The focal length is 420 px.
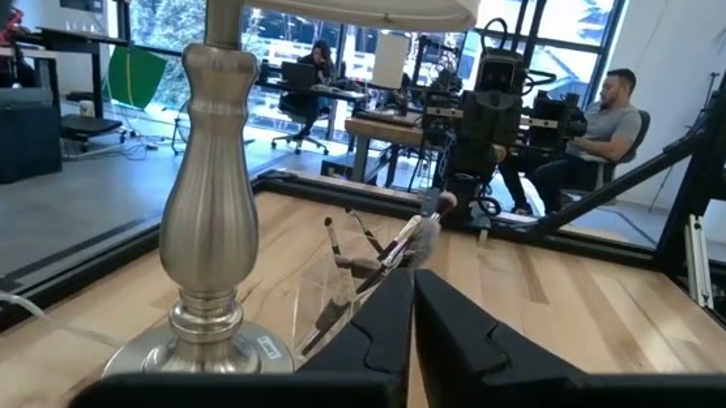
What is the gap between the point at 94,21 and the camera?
396.2 centimetres

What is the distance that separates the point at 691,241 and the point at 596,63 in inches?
148.07

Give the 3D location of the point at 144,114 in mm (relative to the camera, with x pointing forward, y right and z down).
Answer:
(4827, -2457, -1010)

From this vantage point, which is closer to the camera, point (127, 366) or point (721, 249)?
point (127, 366)

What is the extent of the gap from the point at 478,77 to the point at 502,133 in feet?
0.278

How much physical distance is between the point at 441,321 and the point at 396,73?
7.026 feet

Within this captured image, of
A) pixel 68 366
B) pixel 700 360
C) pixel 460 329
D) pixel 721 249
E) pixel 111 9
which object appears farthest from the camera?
pixel 111 9

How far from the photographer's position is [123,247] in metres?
0.490

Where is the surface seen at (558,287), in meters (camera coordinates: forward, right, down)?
(0.586, 0.276, 0.118)

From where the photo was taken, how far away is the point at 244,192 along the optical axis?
0.256 m

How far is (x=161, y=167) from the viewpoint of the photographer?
3736mm

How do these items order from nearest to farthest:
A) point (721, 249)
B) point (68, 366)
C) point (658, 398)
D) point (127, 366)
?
1. point (658, 398)
2. point (127, 366)
3. point (68, 366)
4. point (721, 249)

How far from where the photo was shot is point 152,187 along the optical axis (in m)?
3.246

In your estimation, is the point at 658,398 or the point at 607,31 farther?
the point at 607,31

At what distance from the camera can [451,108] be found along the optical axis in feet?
1.864

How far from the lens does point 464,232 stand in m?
0.745

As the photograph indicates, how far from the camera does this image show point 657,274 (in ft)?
2.244

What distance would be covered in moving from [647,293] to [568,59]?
152.10 inches

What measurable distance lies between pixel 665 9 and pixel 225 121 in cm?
442.3

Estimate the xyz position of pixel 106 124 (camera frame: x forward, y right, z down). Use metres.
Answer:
(3.890, -2.323, -0.719)

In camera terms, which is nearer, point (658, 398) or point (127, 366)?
point (658, 398)

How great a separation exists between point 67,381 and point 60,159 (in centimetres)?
364.0

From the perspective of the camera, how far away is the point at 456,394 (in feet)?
0.229
